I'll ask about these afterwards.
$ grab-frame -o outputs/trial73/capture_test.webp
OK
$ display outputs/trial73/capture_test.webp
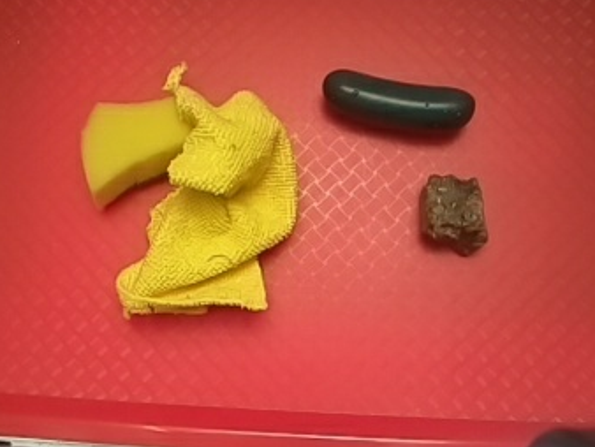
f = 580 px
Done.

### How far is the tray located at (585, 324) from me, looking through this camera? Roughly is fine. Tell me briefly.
Relative to the camera, the tray located at (585, 324) sits at a depth of 29cm.

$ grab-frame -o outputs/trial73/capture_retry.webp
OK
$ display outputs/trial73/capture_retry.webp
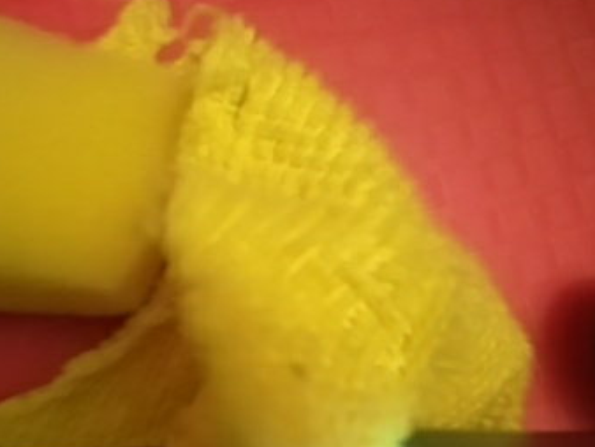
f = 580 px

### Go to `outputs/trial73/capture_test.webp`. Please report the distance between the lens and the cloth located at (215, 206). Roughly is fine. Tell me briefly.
The cloth located at (215, 206) lies at roughly 26cm from the camera.

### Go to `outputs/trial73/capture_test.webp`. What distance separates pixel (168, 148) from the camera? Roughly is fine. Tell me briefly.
Pixel (168, 148) has a depth from the camera of 28cm.

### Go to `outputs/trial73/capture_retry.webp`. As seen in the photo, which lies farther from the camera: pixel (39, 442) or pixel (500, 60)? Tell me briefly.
Of pixel (39, 442) and pixel (500, 60), the more distant from the viewpoint is pixel (500, 60).

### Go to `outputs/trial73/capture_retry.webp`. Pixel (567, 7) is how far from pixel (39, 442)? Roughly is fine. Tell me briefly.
Straight-line distance, pixel (39, 442) to pixel (567, 7): 11cm.

